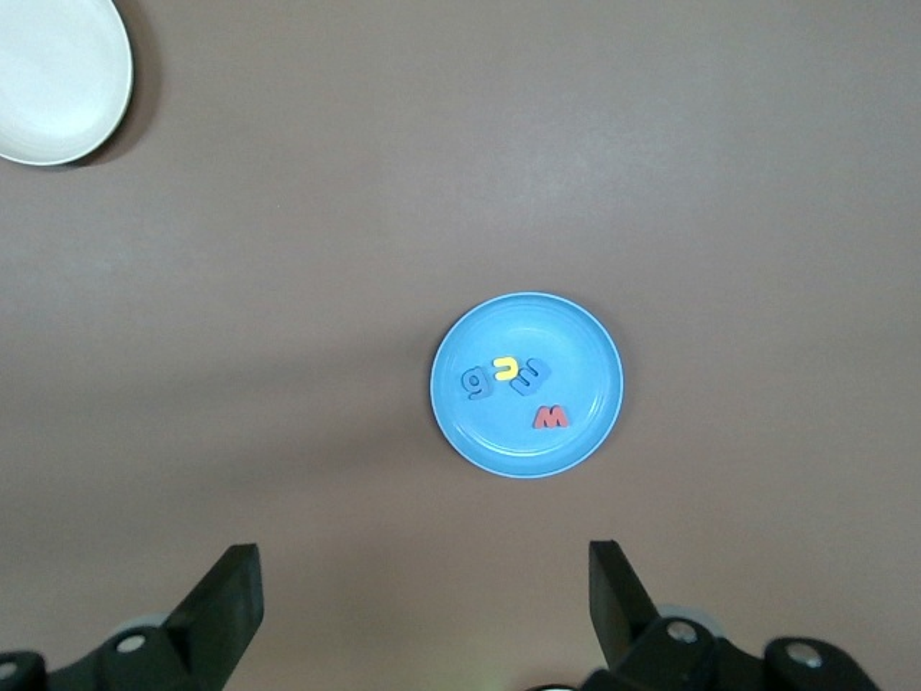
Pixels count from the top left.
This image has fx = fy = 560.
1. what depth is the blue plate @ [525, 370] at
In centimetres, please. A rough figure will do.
Approximately 59 cm.
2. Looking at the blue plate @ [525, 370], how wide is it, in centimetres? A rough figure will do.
I'd say 20 cm.
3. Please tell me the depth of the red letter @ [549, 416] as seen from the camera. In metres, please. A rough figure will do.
About 0.59 m.
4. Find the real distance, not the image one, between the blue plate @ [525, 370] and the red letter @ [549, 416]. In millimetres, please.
Around 56 mm.
